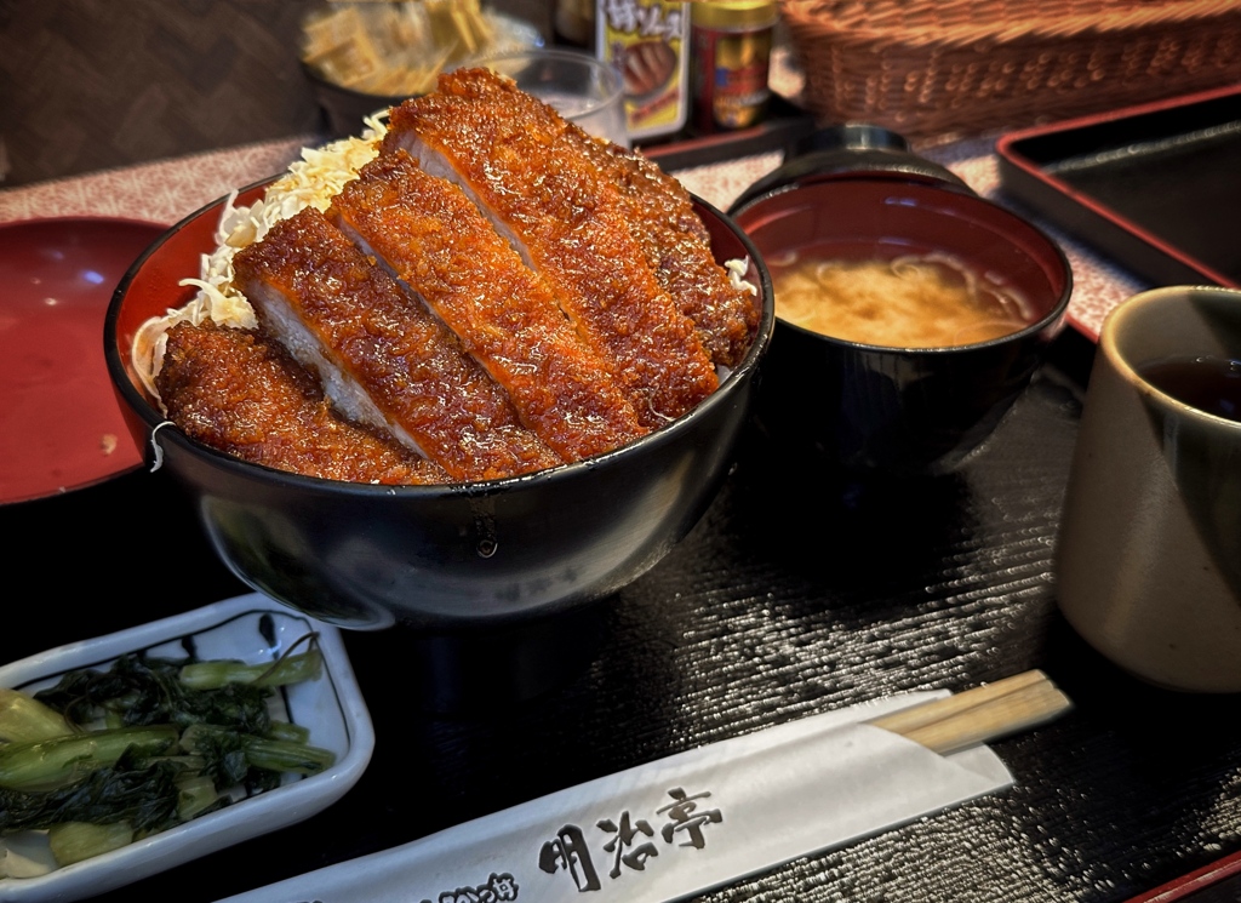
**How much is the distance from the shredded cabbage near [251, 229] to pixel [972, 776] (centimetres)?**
I get 22.5 cm.

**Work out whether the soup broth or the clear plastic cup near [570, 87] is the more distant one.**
I think the clear plastic cup.

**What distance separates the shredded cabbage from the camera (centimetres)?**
Close to 32.3 cm.

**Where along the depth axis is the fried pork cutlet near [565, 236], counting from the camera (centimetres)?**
The camera is 28.8 cm from the fried pork cutlet near [565, 236].

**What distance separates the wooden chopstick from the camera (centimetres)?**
About 29.9 cm.

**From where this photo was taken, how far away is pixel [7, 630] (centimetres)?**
Maybe 31.9 cm.

